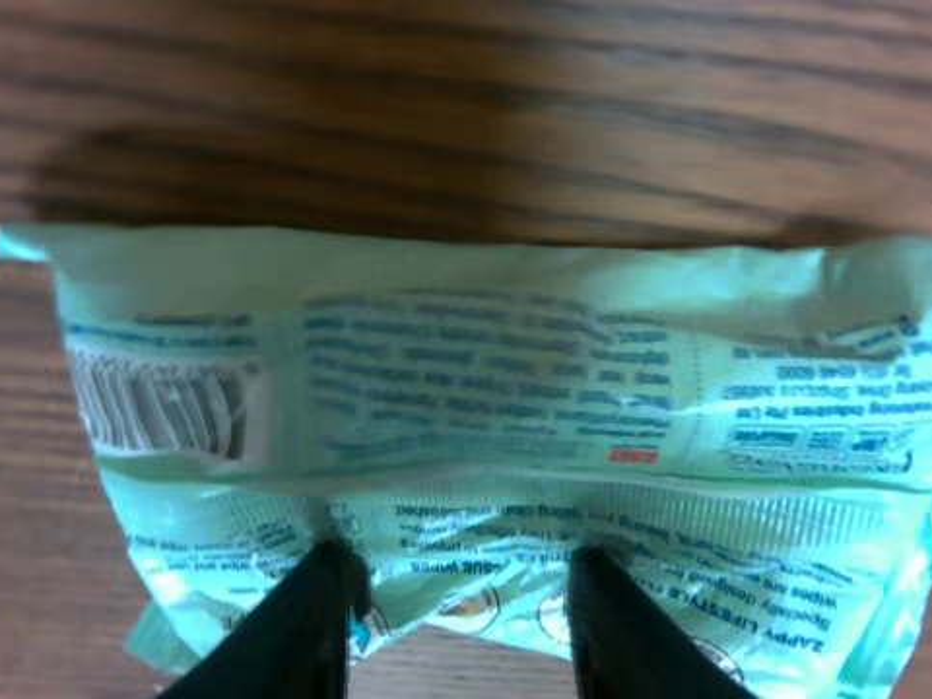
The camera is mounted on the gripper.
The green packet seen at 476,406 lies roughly 1 in from the fingertips.
